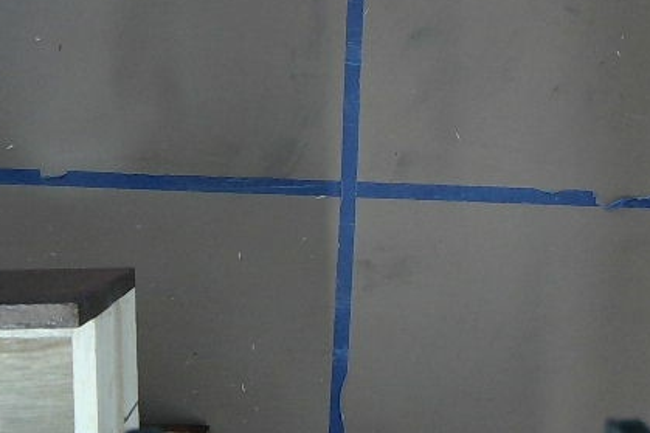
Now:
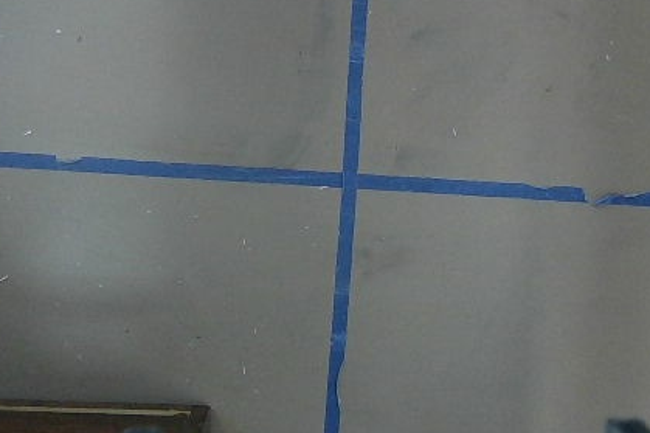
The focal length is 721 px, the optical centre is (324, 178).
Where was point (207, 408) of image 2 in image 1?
[205, 428]
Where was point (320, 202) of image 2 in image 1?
[318, 212]
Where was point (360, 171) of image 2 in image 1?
[359, 179]
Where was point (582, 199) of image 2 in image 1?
[593, 203]
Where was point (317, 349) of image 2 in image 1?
[318, 365]
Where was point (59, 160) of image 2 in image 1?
[44, 175]
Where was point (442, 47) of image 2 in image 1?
[443, 46]
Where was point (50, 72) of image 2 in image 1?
[31, 83]
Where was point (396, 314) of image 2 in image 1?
[400, 327]
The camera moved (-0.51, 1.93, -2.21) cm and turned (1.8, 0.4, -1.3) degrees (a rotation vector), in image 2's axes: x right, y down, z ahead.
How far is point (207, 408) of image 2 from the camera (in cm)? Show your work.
Same point in image 1: (205, 428)
Lens distortion: small
Corrected for the turn = (205, 428) rotated by (-1.8, -0.4, 1.3) degrees = (192, 451)
Shift in y = 451 - 408 = 43 px
Pixels from centre = 451 - 178 = 273 px
Depth = (focal length * move down - pixels from centre * move ahead) / shift = (721 * 1.93 - 273 * (-2.21)) / 43 = (1391.53 - (-603.33)) / 43 = 1994.86 / 43 = 46.4 cm
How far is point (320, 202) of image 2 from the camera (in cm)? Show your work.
Same point in image 1: (318, 212)
Lens distortion: small
Corrected for the turn = (318, 212) rotated by (-1.8, -0.4, 1.3) degrees = (312, 235)
Shift in y = 235 - 202 = 33 px
Pixels from centre = 235 - 178 = 57 px
Depth = (focal length * move down - pixels from centre * move ahead) / shift = (721 * 1.93 - 57 * (-2.21)) / 33 = (1391.53 - (-125.97)) / 33 = 1517.5 / 33 = 46.0 cm
